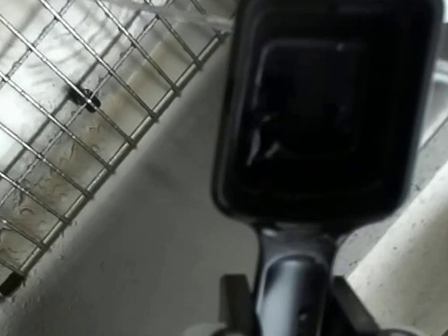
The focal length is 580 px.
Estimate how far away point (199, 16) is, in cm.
43.6
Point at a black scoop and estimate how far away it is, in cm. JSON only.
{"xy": [326, 107], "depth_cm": 13.1}
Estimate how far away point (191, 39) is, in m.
0.45
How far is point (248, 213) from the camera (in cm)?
14.0
